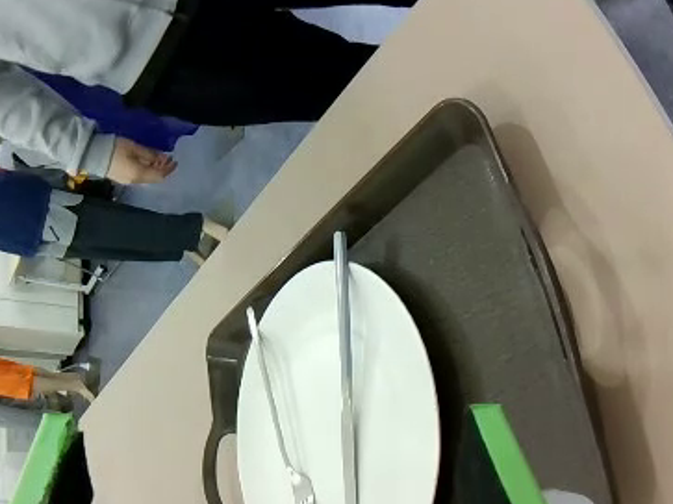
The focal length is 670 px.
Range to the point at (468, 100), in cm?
40.0 cm
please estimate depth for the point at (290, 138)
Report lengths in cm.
240.2 cm
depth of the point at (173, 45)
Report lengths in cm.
83.8 cm
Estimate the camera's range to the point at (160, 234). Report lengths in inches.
104.6 in
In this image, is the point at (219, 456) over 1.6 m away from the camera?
no
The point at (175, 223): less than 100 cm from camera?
no
